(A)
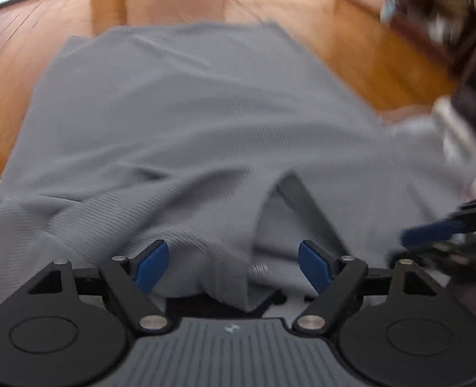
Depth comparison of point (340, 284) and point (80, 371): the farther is point (340, 284).
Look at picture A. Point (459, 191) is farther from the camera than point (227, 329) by 21.8 centimetres.
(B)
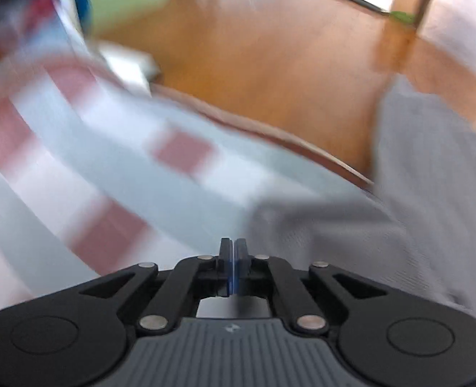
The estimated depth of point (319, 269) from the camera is 9.7 centimetres.
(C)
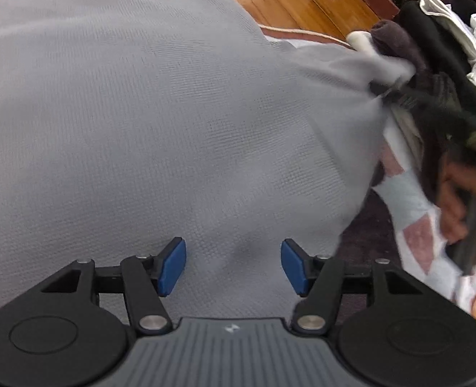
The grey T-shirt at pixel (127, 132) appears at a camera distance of 15.9 centimetres.
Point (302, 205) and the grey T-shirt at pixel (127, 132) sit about 13.1 centimetres from each other.
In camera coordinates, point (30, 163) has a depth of 12.9 centimetres.
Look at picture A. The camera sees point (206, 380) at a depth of 4.3 centimetres.
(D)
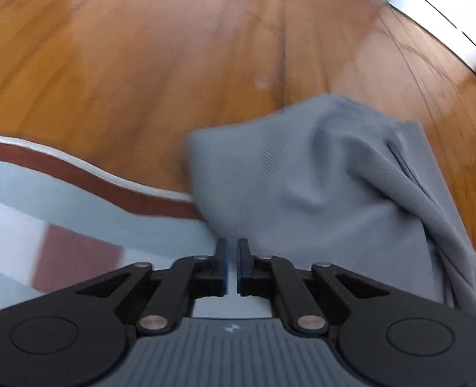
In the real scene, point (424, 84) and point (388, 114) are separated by 29.0 centimetres, point to point.
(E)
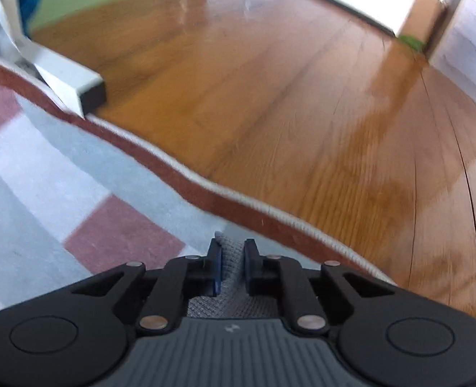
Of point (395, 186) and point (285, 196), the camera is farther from point (395, 186).
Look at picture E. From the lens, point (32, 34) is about 34.4 centimetres away.
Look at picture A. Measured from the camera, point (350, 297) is 7.4 centimetres away.
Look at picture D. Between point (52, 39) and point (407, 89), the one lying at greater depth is point (407, 89).
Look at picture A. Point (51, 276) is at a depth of 7.7 centimetres.
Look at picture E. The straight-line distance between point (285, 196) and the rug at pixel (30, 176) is 22.9 centimetres.
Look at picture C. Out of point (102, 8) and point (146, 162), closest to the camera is point (146, 162).
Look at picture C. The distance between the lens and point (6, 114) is 12.8 centimetres.
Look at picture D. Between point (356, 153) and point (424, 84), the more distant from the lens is point (424, 84).
